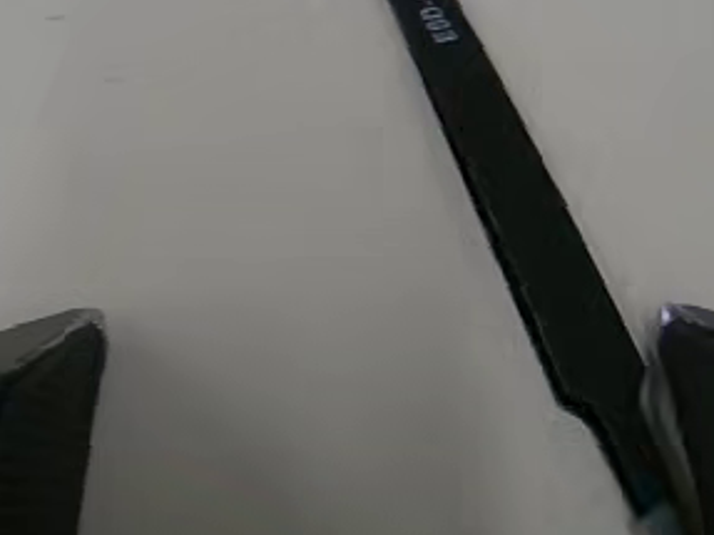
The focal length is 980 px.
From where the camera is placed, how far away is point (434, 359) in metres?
0.103

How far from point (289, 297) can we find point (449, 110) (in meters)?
0.031

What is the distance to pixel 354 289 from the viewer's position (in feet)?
0.348

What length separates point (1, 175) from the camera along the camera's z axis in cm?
10.9

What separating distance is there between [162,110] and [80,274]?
24 mm

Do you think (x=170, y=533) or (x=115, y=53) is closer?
(x=170, y=533)

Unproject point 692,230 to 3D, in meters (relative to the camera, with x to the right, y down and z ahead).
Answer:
(0.038, -0.004, 0.112)

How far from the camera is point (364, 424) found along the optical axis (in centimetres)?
9.9

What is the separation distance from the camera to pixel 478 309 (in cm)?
10.6

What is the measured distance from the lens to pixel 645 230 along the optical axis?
0.112 metres

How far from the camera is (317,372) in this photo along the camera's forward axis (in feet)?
0.333

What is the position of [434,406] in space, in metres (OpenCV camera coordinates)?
(0.008, 0.014, 0.100)

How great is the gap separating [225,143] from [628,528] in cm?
6.0

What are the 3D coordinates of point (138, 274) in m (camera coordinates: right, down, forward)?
(-0.024, 0.001, 0.105)

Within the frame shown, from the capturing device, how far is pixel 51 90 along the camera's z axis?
0.116 metres

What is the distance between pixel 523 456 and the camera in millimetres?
98

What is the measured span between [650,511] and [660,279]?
2.6 centimetres

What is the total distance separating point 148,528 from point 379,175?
0.047m

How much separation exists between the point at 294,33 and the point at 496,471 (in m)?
0.060
